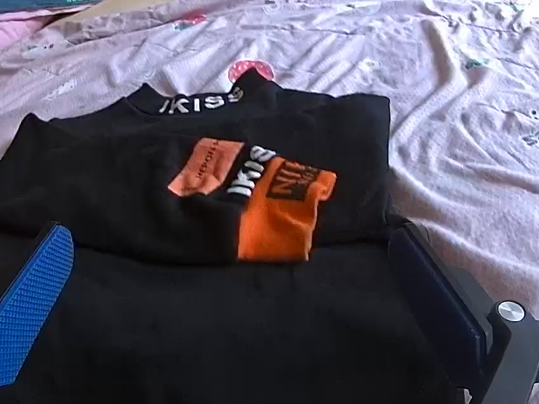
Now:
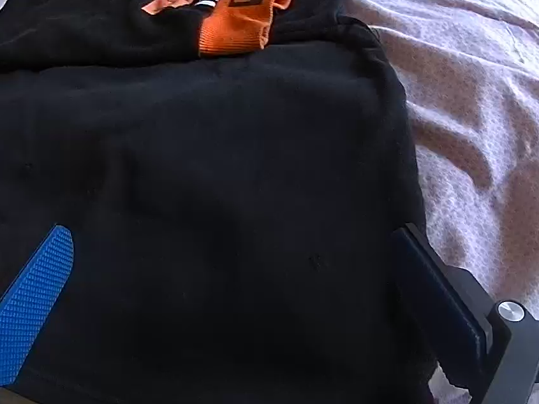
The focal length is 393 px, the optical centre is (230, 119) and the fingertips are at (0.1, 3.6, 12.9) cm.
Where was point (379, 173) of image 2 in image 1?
out of view
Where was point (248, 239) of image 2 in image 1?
out of view
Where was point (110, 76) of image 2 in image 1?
[138, 276]
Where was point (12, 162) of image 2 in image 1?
[38, 368]
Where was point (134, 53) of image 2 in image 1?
[163, 252]
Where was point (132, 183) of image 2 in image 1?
out of view
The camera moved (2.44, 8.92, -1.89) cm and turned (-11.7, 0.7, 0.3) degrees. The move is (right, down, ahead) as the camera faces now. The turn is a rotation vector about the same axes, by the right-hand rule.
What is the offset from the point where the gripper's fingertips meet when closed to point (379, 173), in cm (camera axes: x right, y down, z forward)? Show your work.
Match in image 1: out of view, so can't triangulate
Depth by eye ≈ 18.1 cm
Right of the camera ≈ 7.3 cm
Down from the camera ≈ 2.7 cm
Offset = (right, down, depth) - fingertips = (7.3, 2.7, 18.1) - (0.1, 3.6, 12.9) = (7.2, -0.9, 5.2) cm
Between the fingers? no
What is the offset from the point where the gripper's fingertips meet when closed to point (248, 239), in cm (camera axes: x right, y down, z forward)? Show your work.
Match in image 1: out of view, so can't triangulate
Depth by eye ≈ 17.7 cm
Right of the camera ≈ 0.8 cm
Down from the camera ≈ 5.6 cm
Offset = (right, down, depth) - fingertips = (0.8, 5.6, 17.7) - (0.1, 3.6, 12.9) = (0.7, 2.0, 4.8) cm
Between the fingers? no
